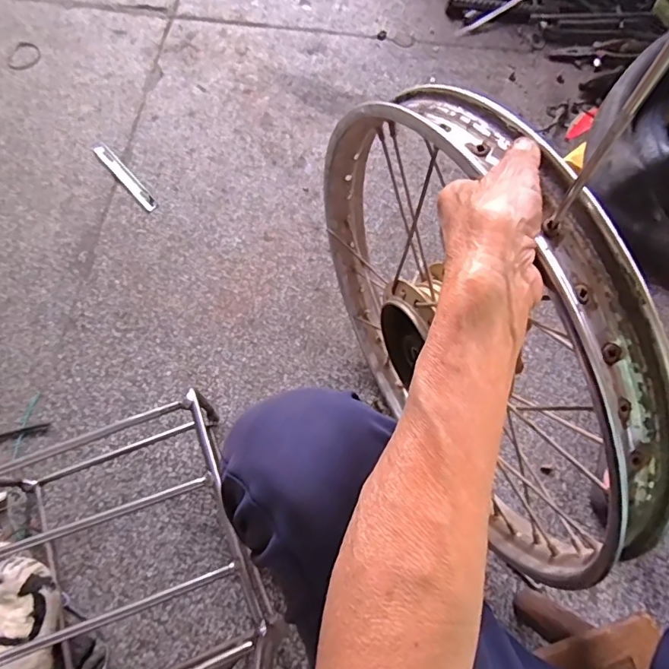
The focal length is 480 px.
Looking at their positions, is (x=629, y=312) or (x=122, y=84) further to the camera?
(x=122, y=84)

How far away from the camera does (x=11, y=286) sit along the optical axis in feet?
2.479

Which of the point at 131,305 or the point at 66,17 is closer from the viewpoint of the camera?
the point at 131,305

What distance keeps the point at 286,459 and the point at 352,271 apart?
47.5 centimetres

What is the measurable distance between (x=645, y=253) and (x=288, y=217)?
0.605 meters

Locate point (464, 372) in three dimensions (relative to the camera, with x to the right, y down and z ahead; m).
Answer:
(0.059, 0.017, 0.219)

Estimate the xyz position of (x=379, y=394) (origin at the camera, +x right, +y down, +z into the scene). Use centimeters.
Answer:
(6.6, 8.9, 71.0)

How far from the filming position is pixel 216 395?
2.312 ft

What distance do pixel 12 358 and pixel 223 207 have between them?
1.304ft

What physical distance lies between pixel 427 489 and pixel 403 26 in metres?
1.089

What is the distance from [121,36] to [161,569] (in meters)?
0.990

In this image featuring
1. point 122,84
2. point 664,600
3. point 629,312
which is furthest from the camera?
point 122,84

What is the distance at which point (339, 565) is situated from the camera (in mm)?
205

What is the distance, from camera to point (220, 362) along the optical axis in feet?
2.372

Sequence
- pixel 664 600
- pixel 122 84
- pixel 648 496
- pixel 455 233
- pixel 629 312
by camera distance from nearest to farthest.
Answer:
1. pixel 455 233
2. pixel 629 312
3. pixel 648 496
4. pixel 664 600
5. pixel 122 84

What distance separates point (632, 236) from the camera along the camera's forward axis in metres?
0.817

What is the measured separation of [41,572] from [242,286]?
44.8 cm

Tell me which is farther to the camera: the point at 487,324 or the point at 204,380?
the point at 204,380

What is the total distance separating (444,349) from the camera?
0.222 meters

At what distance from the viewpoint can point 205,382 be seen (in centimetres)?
71.0

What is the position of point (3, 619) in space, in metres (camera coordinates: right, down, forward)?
(-0.329, 0.283, 0.481)

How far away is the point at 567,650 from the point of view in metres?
0.441

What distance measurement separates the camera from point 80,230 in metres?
0.795
